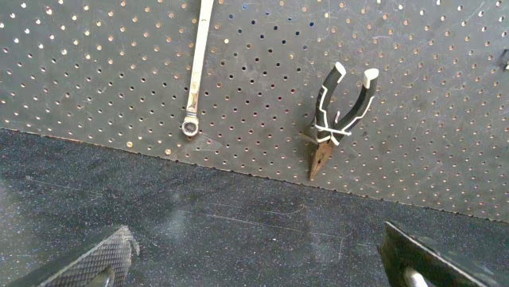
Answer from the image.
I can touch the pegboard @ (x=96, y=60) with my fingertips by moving twenty centimetres to the left, three centimetres up and twenty-four centimetres forward.
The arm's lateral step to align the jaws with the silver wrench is nine centimetres to the left.
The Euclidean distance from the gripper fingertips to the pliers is twenty-four centimetres.
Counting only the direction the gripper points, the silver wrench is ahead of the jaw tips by twenty-four centimetres.
